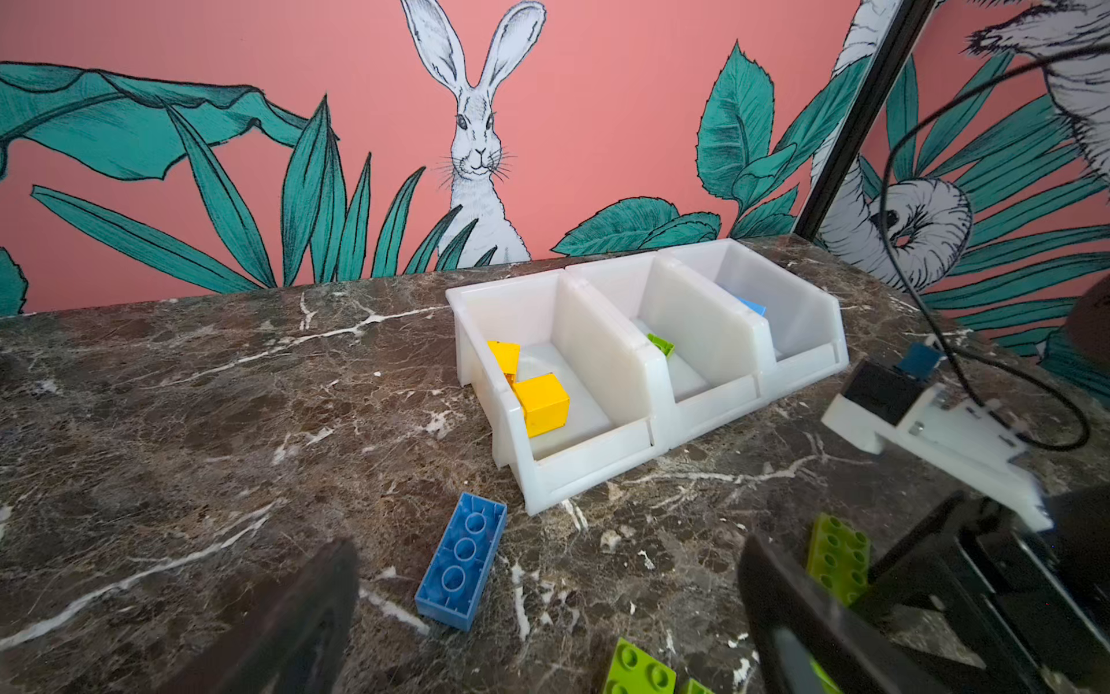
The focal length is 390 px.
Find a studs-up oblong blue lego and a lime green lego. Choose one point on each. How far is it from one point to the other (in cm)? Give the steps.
Studs-up oblong blue lego: pixel (448, 596), depth ≈ 21.6 cm
Lime green lego: pixel (838, 562), depth ≈ 25.5 cm
Difference across the image ≈ 24.6 cm
Depth difference = 25.5 - 21.6 = 3.9 cm
Distance = √(difference across the image² + depth difference²) = √(24.6² + 3.9²) = 24.9 cm
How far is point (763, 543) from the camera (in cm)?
8.8
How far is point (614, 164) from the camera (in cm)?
57.5
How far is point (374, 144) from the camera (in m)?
0.449
